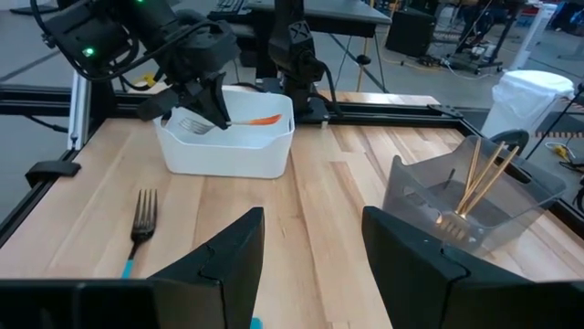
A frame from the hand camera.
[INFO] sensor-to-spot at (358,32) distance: 0.94 m.
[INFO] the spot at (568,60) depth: 3.94 m.
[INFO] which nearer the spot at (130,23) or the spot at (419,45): The spot at (130,23).
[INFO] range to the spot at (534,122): 1.88 m.
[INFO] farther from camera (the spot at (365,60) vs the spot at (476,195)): The spot at (365,60).
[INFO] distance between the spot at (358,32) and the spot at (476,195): 0.72 m.
